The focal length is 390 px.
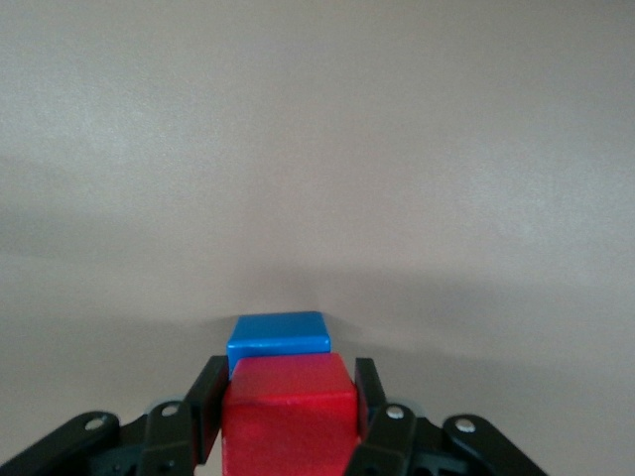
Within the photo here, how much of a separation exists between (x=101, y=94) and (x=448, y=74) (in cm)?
19.6

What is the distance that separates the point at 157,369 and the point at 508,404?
0.215 m

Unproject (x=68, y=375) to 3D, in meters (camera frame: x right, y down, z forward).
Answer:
(-0.143, 0.077, 0.216)

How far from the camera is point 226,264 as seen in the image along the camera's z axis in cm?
22.0

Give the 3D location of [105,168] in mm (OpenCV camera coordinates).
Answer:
(-119, -40, 211)

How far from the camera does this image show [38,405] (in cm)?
21.6

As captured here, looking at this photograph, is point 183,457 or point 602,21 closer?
point 183,457

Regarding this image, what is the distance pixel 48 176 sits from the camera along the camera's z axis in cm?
20.9

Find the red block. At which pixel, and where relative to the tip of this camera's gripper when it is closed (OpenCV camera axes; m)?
(290, 412), offset (0.000, 0.000, -0.031)

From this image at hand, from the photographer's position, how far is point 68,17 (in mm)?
205

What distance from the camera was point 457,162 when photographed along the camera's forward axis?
0.227m

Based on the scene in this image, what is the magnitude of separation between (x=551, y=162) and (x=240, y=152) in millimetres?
186

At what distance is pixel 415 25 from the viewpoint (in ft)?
0.721

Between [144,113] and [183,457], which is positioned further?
[144,113]

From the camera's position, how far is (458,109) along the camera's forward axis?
0.225 metres

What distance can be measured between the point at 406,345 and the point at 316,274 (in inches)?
2.77

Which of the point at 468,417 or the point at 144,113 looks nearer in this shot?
the point at 468,417

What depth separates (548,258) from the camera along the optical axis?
9.27 inches
